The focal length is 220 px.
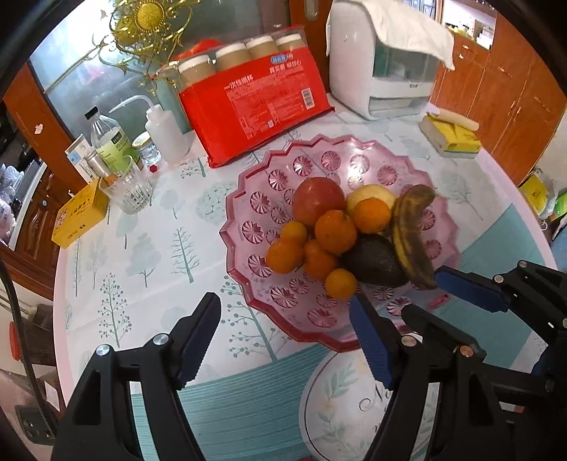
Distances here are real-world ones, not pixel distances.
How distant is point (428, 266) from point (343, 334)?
10.2 cm

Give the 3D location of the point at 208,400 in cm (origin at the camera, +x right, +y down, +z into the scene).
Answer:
(-8.8, 19.3, 20.0)

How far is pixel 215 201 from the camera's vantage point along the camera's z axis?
0.335m

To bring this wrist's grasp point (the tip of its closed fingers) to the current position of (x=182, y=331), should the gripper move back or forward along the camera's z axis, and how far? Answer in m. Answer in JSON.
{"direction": "back", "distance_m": 0.049}

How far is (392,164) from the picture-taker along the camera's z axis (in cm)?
27.0

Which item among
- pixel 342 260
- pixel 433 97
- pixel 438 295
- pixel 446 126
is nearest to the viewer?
pixel 438 295

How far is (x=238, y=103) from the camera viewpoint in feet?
0.981

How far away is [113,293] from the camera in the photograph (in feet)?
0.897

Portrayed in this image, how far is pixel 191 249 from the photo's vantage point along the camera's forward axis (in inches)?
11.74

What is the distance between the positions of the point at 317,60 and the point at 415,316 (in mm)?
565

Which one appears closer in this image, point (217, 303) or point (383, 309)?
point (217, 303)

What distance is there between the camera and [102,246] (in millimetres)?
320

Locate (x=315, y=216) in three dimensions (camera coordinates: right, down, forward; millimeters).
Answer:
(37, -27, 241)

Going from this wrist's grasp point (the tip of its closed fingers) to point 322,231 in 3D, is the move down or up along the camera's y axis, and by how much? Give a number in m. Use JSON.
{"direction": "up", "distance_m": 0.043}

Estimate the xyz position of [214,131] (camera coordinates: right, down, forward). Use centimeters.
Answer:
(-11.0, -17.8, 31.0)

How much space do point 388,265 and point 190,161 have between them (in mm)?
399

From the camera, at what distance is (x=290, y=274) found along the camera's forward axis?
24.6 centimetres

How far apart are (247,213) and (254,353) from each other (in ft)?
0.542

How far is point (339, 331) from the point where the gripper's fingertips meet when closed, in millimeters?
83

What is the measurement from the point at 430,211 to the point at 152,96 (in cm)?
61.4

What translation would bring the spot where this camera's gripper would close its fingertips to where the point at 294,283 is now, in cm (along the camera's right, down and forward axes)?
(1.4, 1.3, 10.5)

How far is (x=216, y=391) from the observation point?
20.6cm

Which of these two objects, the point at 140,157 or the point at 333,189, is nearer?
the point at 333,189

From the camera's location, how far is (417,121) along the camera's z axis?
1.347 ft

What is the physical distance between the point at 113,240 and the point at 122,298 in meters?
0.128

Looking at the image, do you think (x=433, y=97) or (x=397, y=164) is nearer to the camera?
(x=397, y=164)

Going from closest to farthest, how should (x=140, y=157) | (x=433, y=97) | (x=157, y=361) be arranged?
(x=157, y=361) → (x=140, y=157) → (x=433, y=97)
